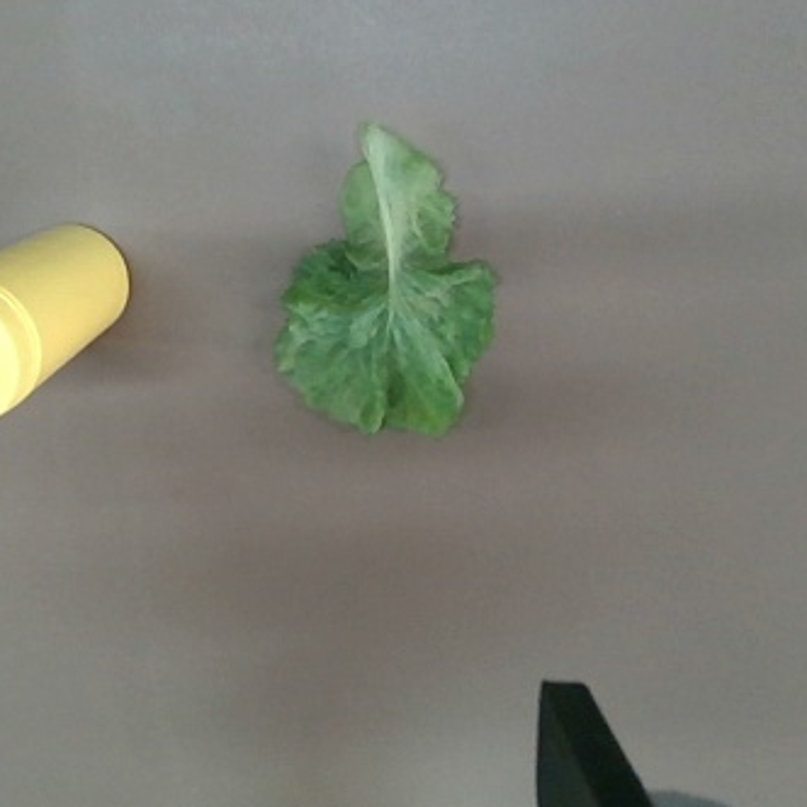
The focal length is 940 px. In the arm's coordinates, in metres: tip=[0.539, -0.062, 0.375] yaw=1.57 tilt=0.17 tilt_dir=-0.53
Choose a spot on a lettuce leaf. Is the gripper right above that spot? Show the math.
Lettuce leaf: pixel (390, 319)
Where the gripper would land: (363, 297)
Gap right in the picture ≈ 0.014 m
Gap up in the picture ≈ -0.012 m
Picture right, in the arm's axes = (cos(yaw), sin(yaw)) = (cos(1.57), sin(1.57)) = (0.001, 1.000)
Picture up, in the arm's axes = (-sin(yaw), cos(yaw)) = (-1.000, 0.001)
Move = gap right * picture right + gap up * picture up = 0.014 * (0.001, 1.000) + (-0.012) * (-1.000, 0.001) = (0.012, 0.014) m
Target = tip + move = (0.539, -0.062) + (0.012, 0.014) = (0.551, -0.048) m
Distance to move = sqrt(0.012^2 + 0.014^2) = 0.018 m
Lined up (within 0.02 m)? 0.018 < 0.02, so yes
